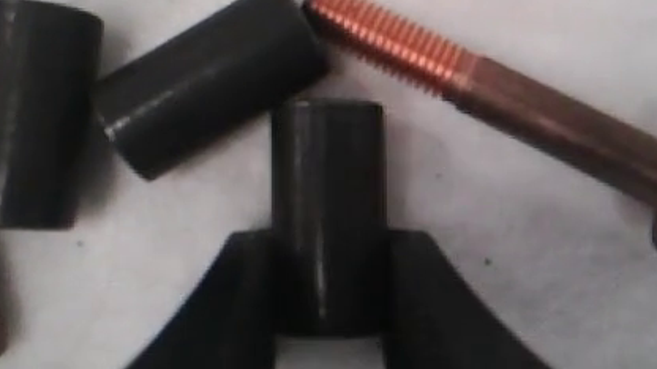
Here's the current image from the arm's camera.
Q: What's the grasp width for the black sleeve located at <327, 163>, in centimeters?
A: About 1.6 centimeters across.
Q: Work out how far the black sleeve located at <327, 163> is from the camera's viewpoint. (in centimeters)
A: 10.8 centimeters.
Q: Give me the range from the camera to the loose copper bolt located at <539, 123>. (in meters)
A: Looks like 0.110 meters.
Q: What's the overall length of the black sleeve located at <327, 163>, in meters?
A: It's about 0.032 meters long.
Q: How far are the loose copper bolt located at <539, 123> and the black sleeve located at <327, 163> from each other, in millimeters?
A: Roughly 30 millimeters in a straight line.
